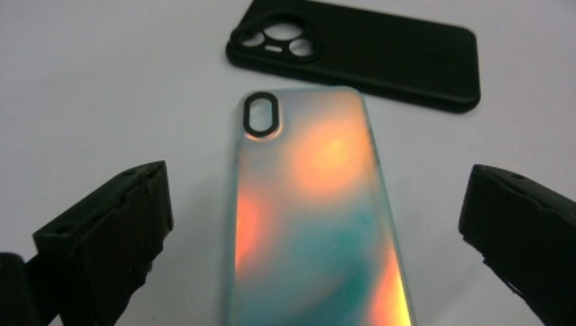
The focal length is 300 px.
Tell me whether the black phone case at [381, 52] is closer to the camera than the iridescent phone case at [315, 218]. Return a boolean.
False
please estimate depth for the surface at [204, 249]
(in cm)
13.8
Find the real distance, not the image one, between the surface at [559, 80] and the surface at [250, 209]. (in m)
0.223
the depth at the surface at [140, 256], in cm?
7.4
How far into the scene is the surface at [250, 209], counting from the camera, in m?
0.137
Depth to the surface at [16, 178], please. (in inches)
6.1
